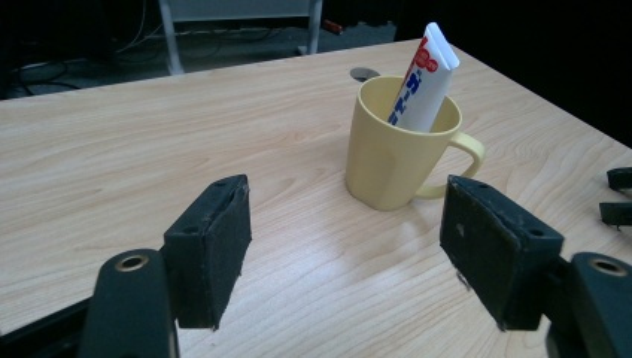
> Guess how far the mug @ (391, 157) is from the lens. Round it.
26 centimeters
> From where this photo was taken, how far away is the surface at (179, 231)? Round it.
7 centimeters
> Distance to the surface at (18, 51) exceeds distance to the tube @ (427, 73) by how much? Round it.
125 centimeters
